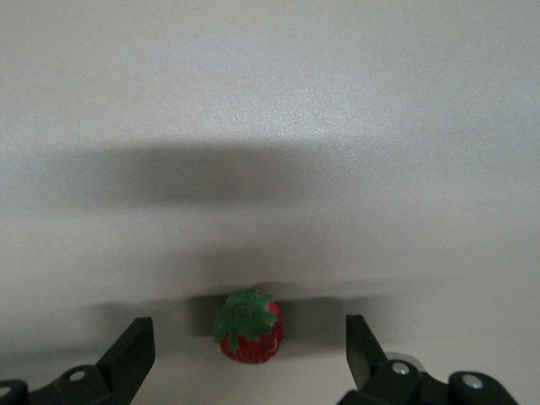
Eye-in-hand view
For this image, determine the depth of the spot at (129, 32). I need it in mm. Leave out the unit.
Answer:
141
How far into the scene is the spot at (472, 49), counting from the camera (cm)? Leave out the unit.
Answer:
14.6
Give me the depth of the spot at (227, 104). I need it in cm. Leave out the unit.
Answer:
14.7
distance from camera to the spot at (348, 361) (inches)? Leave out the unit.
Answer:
5.7
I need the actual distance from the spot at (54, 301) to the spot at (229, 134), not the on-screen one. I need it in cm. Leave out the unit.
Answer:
11.9
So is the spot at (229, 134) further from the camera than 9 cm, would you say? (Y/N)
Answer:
Y
